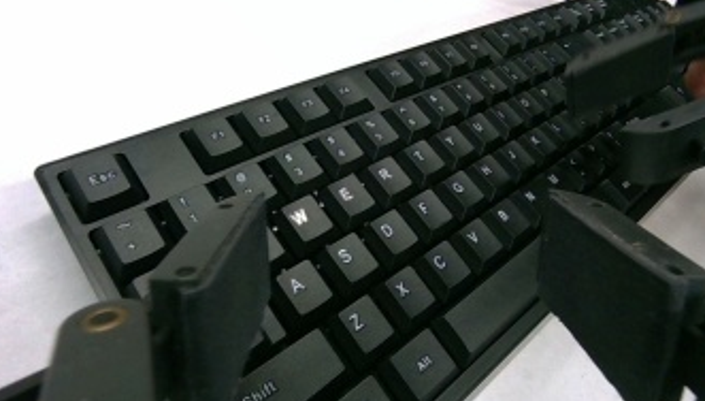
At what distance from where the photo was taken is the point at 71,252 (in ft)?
0.465

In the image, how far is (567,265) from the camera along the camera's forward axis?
0.293ft

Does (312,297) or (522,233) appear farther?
(522,233)

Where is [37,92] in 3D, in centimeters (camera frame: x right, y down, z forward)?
(-11.4, -3.9, 16.9)

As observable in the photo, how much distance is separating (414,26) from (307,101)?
12.0 cm

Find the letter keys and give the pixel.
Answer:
[452, 141]

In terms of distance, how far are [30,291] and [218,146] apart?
6.7cm

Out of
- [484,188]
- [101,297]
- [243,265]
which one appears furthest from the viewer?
[484,188]

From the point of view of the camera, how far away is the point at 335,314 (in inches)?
5.41

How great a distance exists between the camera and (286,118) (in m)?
0.176

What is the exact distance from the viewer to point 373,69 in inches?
7.91

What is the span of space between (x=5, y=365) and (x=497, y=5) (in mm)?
319

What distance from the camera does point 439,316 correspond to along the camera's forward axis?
0.485ft

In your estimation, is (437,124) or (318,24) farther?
(318,24)

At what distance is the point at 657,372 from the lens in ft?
0.221

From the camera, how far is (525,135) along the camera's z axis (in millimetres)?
208

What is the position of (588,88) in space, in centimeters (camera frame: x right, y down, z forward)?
(9.1, -4.3, 17.3)

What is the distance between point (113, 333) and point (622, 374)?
7.8 cm
